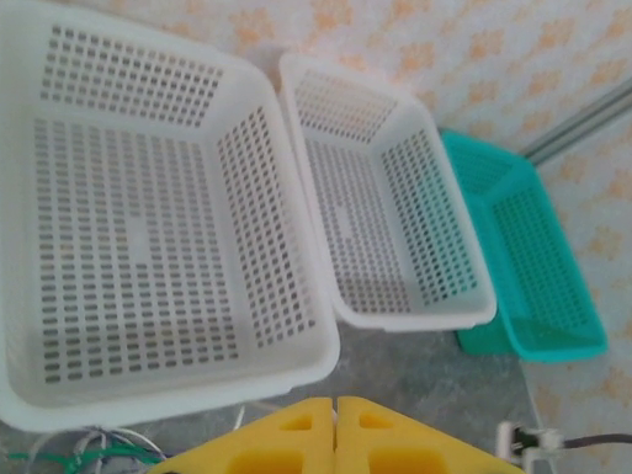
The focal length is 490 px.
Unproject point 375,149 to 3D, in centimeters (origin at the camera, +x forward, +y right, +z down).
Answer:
(74.9, 9.2, -13.5)

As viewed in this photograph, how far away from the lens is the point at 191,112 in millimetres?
551

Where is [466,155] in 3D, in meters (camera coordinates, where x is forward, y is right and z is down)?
(0.774, 0.242, -0.131)

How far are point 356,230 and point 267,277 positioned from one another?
0.202 metres

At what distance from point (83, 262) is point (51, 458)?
0.159 metres

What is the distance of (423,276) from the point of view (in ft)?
2.177

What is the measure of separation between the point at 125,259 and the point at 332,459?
432mm

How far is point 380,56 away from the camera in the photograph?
0.641 metres

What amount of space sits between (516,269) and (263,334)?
0.542 m

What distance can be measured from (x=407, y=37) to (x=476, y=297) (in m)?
0.343

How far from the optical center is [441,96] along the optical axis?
28.60 inches

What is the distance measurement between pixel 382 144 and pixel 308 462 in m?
0.707

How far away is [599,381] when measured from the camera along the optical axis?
73.1cm

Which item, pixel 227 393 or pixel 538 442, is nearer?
pixel 227 393

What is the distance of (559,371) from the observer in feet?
2.572

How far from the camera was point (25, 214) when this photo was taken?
1.367 ft

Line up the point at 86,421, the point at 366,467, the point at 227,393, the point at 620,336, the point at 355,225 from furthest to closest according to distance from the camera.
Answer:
1. the point at 620,336
2. the point at 355,225
3. the point at 227,393
4. the point at 86,421
5. the point at 366,467

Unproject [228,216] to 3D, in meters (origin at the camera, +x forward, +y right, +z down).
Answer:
(0.536, -0.096, -0.023)

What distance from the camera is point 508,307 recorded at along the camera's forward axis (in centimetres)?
80.1

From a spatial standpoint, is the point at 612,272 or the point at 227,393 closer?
the point at 227,393

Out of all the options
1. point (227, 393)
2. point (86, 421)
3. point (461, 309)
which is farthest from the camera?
point (461, 309)

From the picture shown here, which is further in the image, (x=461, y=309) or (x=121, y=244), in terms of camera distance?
(x=461, y=309)

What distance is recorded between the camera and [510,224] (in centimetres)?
85.8
